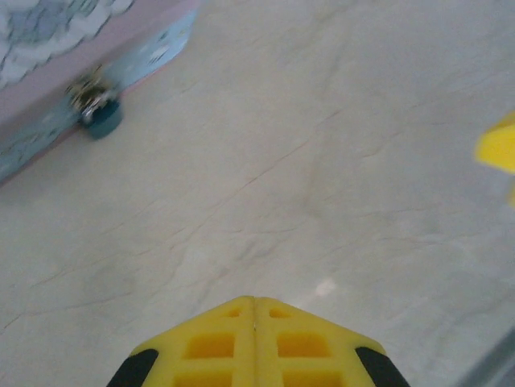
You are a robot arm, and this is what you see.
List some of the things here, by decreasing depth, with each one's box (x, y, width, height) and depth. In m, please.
- yellow plastic object: [476, 110, 39, 64]; 0.170 m
- light blue patterned box: [0, 10, 196, 171]; 0.158 m

